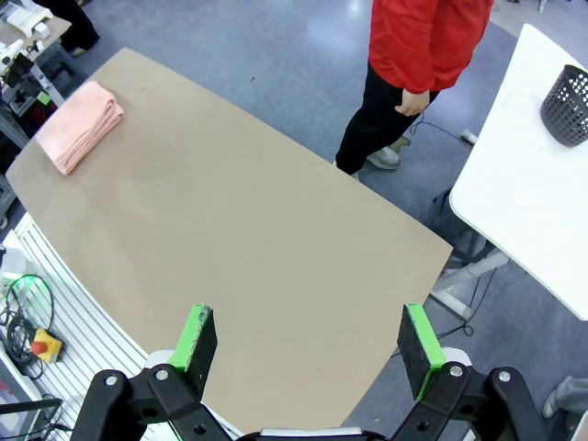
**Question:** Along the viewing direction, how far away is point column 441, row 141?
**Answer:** Around 1.86 metres.

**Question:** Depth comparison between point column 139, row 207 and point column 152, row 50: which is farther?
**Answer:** Point column 152, row 50.

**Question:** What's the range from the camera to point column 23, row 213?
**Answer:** Around 1.69 metres.

